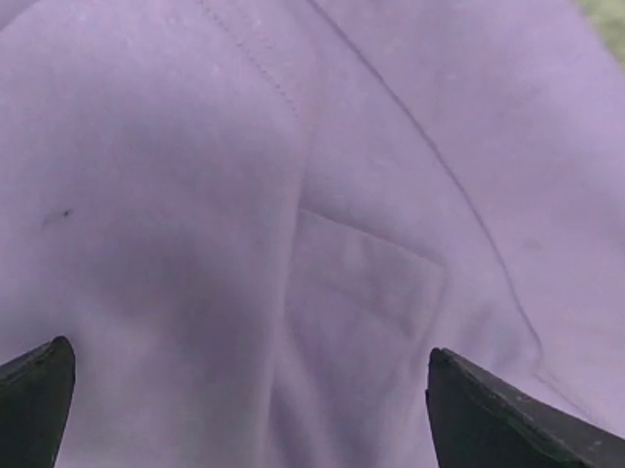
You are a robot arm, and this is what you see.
1. How far do I shift left or right to line up with the purple cloth at (266, 153)? (Unit: cm)
right 0.3 centimetres
2. What distance separates the purple cloth at (266, 153) from the camera? (Unit: cm)
~18.7 centimetres
